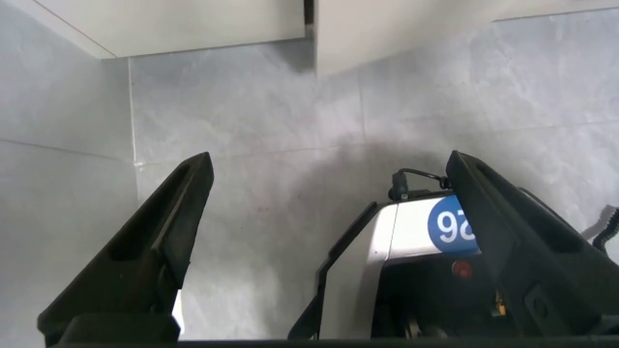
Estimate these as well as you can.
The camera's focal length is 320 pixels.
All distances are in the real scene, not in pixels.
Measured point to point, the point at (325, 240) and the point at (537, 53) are 27.3 inches apart.
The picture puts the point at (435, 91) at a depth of 30.1 inches.
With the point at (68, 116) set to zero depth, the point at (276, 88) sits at 8.0 inches.
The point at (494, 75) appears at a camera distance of 30.0 inches.
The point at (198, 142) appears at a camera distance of 30.3 inches.
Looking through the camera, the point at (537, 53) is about 30.1 inches away.
